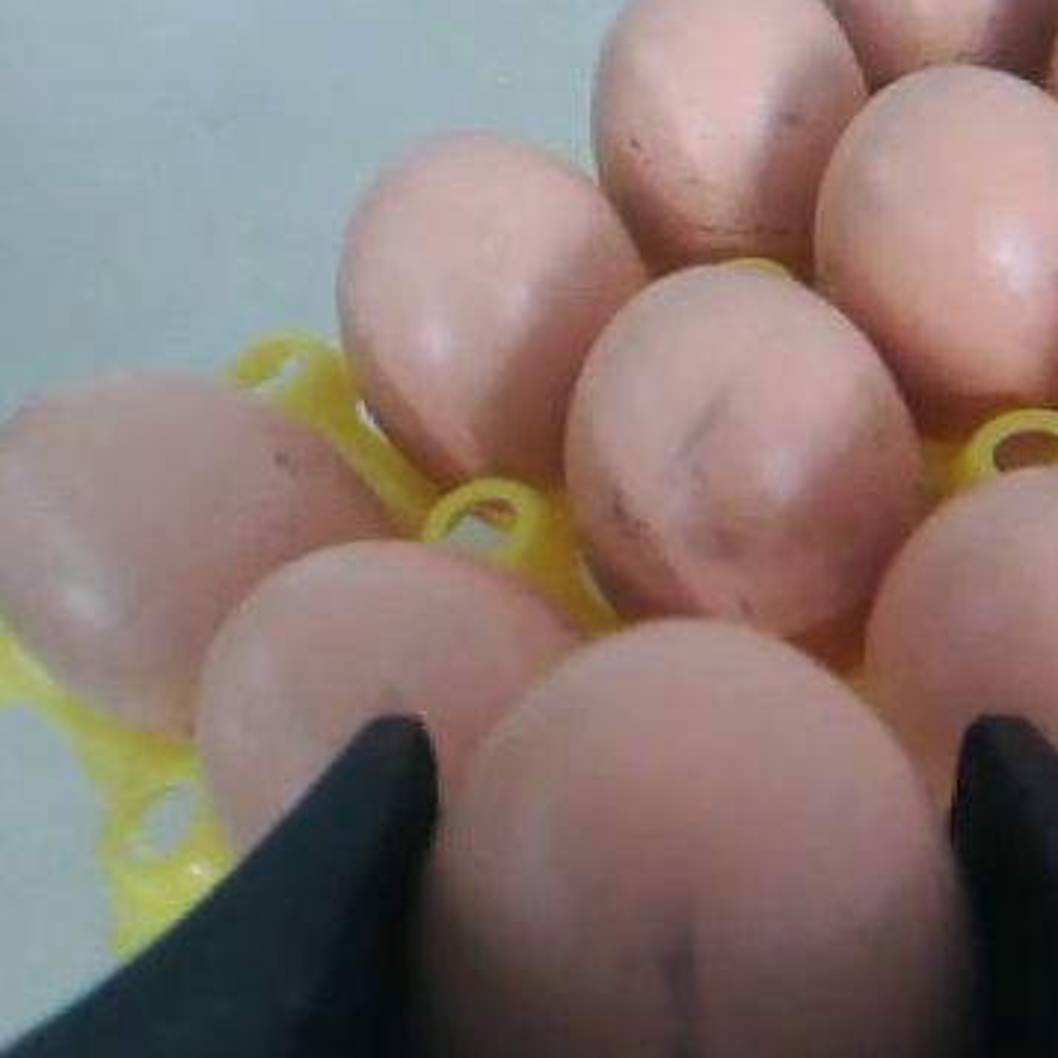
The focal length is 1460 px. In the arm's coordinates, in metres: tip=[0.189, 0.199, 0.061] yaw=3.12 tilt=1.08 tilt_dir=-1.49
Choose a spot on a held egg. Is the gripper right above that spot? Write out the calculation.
Held egg: pixel (697, 973)
Where the gripper would land: (700, 824)
Gap right in the picture ~ 0.004 m
Gap up in the picture ~ -0.023 m
Picture right, in the arm's axes = (cos(yaw), sin(yaw)) = (cos(3.12), sin(3.12)) = (-1.000, 0.022)
Picture up, in the arm's axes = (-sin(yaw), cos(yaw)) = (-0.022, -1.000)
Move = gap right * picture right + gap up * picture up = 0.004 * (-1.000, 0.022) + (-0.023) * (-0.022, -1.000) = (-0.003, 0.023) m
Target = tip + move = (0.189, 0.199) + (-0.003, 0.023) = (0.186, 0.222) m
Length of the move = sqrt((-0.003)**2 + 0.023**2) = 0.023 m
Lined up (within 0.02 m)? 0.023 >= 0.02, so no
